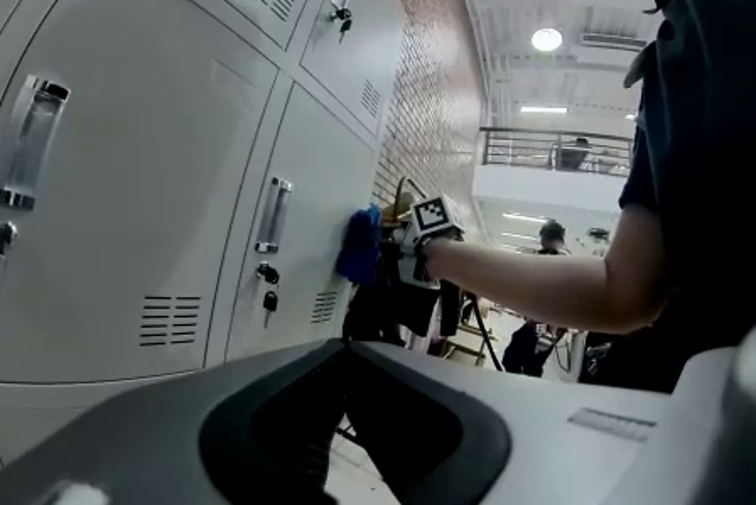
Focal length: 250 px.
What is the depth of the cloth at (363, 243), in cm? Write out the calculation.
Real size ≈ 16.4 cm
Endpoints: (352, 283), (374, 205)
Size in the image = √((374 - 352)² + (283 - 205)²) = 81 px
Distance = focal length · real size / size in the image = 250 · 16.4 / 81 = 50.6 cm
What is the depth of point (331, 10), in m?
0.382
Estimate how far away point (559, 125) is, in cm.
408.6
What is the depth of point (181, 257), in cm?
25.1
